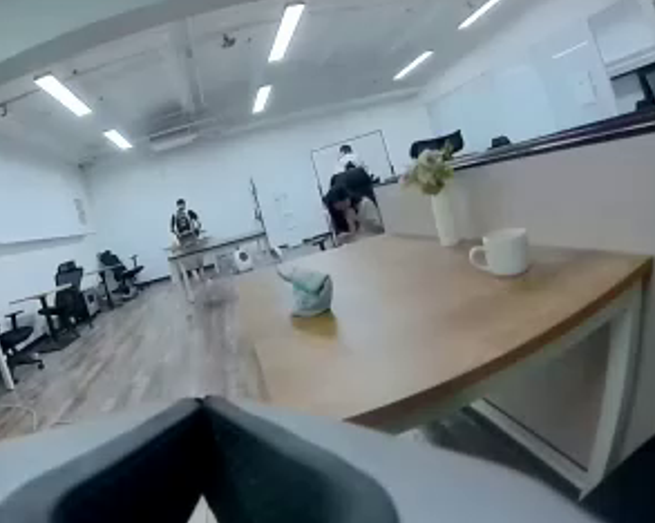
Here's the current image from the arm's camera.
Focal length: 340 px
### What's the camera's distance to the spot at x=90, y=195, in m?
4.725 metres

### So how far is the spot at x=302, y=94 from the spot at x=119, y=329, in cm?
484.7 centimetres

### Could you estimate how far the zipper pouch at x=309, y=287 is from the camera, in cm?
80.7 centimetres

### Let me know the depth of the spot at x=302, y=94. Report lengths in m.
5.594 metres

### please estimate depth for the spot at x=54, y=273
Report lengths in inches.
154.3 inches

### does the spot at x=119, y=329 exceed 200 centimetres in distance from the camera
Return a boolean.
true

